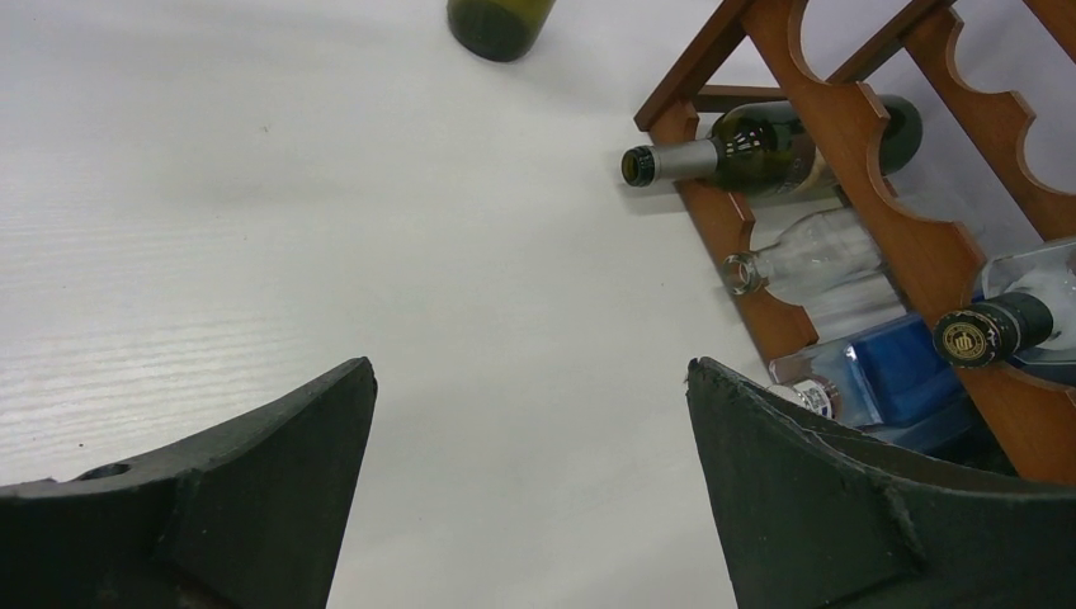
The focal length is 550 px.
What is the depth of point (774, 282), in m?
0.39
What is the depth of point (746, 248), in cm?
40.8
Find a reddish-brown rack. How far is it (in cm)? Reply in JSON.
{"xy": [931, 253], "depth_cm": 29.5}
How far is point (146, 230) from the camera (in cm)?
27.2
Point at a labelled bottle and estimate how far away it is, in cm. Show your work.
Location: (824, 254)
Edge pixels: (786, 230), (815, 296)
Apparent size = sqrt((815 - 786)**2 + (296 - 230)**2) = 72 px
Physical size ~ 5.3 cm
Distance from the camera = focal length * physical size / apparent size = 550 * 5.3 / 72 = 40.5 cm
